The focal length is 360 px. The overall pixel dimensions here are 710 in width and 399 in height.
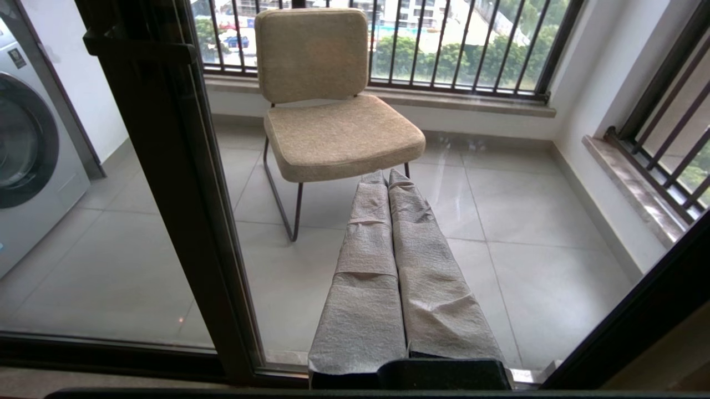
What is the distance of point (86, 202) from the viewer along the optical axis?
166.7cm

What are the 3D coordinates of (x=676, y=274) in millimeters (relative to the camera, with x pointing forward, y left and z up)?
(589, -522, -103)

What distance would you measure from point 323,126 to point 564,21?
140.5cm

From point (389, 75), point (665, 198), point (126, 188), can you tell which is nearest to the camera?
point (665, 198)

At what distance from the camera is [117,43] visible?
1.240ft

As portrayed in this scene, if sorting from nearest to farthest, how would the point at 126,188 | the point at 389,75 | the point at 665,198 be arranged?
the point at 665,198
the point at 126,188
the point at 389,75

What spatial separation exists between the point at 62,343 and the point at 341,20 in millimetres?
1579

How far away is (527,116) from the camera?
82.00 inches

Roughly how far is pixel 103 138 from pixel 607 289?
238.6cm

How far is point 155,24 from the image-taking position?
0.428m

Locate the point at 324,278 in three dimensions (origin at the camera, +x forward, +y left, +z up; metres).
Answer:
(1.435, 0.130, -0.269)

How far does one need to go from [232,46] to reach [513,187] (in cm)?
176.0

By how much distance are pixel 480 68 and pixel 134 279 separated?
6.548ft

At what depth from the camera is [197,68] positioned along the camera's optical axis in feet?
1.609

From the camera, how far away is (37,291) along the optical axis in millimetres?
1325

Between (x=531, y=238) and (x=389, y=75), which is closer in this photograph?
(x=531, y=238)

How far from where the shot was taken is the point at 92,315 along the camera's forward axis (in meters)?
1.273

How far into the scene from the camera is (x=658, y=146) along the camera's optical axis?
159.7cm

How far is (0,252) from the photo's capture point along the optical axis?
4.255 ft

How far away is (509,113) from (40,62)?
2222mm

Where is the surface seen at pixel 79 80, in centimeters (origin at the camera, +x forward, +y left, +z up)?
(159.3, 124.1, 58.7)

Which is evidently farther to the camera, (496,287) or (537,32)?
(537,32)
